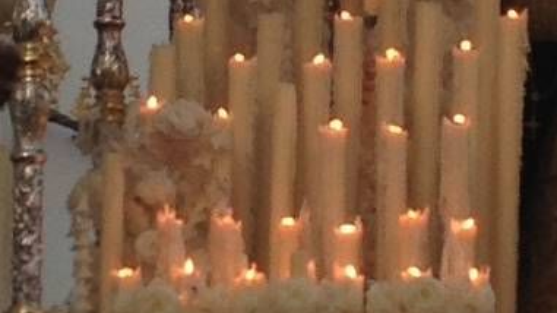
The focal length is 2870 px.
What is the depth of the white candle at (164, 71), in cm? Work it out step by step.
Opposite edges: (161, 42), (163, 101)
Real span: about 14.6 cm
Span in pixels = sqrt((163 - 161)^2 + (101 - 42)^2) = 59 px
Depth = focal length * real span / span in pixels = 2870 * 14.6 / 59 = 710.2 cm
